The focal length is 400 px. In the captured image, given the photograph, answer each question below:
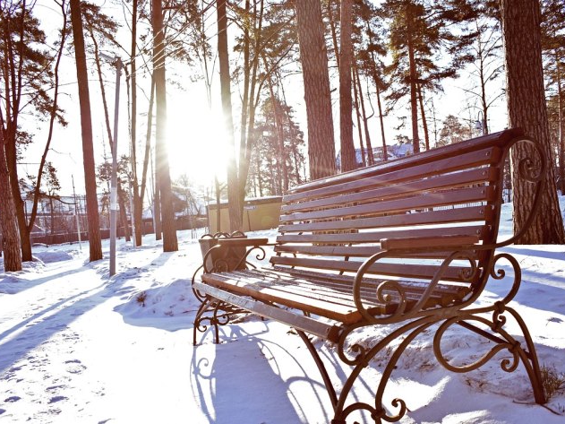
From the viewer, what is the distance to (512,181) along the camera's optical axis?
4667 mm

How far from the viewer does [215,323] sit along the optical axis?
331cm

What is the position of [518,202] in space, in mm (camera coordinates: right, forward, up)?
(2723, 4522, 113)

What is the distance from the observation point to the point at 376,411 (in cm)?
149

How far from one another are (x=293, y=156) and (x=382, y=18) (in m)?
16.6

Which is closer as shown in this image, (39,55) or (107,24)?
(39,55)

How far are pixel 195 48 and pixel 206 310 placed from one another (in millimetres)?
10908

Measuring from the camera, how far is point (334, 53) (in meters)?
15.7

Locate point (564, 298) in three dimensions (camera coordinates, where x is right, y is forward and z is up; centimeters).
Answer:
(199, 277, -61)

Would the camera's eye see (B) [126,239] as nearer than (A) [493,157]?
No

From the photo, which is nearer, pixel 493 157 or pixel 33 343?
pixel 493 157

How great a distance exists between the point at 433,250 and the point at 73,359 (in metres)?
2.83

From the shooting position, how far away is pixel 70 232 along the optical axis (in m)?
35.8

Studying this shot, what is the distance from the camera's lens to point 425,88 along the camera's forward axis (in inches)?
675

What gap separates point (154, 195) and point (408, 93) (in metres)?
15.3

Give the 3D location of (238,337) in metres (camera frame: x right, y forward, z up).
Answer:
(-0.37, 3.34, -1.05)

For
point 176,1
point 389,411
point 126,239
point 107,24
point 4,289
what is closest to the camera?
point 389,411

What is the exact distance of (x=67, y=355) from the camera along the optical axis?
3178 millimetres

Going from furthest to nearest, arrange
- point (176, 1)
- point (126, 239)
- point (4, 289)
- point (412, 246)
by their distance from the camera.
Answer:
point (126, 239)
point (176, 1)
point (4, 289)
point (412, 246)

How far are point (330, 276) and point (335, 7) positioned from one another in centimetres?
1512

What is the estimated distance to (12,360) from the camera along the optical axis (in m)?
3.14

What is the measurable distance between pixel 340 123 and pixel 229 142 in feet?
12.7

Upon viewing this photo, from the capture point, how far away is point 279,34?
14.0 metres
